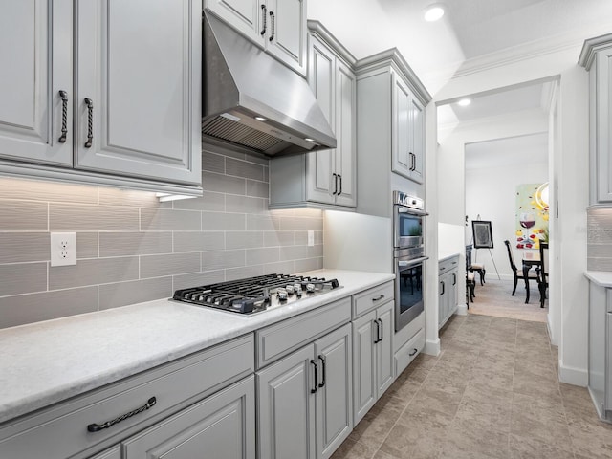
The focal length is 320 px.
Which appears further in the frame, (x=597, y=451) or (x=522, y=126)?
(x=522, y=126)

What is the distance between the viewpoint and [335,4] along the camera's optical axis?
222cm

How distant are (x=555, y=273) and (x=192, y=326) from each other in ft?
12.2

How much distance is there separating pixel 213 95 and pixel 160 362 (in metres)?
1.07

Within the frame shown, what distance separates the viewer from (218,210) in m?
1.86

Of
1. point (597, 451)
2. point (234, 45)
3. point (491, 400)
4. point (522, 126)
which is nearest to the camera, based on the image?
point (234, 45)

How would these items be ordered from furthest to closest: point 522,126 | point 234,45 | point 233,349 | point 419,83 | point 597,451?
point 522,126, point 419,83, point 597,451, point 234,45, point 233,349

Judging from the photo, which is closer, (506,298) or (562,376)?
(562,376)

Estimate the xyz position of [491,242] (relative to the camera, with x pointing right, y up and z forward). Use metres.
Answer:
(4.55, -0.32, 7.82)

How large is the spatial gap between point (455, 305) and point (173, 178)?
4.40m

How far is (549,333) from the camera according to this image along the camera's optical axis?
12.2ft

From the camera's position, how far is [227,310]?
1306 millimetres

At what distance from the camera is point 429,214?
3.27 metres

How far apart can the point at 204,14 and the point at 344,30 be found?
152 centimetres

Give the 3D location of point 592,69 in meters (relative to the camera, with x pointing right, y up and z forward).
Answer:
(2.20, 1.23, 2.45)

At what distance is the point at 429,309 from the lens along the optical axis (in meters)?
3.25

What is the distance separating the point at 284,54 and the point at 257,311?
138 cm

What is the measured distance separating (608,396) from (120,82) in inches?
125

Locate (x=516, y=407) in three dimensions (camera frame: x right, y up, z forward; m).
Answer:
(1.51, -1.27, 2.28)

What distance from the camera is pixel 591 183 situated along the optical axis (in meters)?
2.42

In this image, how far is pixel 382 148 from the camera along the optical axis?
98.7 inches

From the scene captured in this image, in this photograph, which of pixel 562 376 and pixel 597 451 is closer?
pixel 597 451

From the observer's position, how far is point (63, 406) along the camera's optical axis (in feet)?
2.33
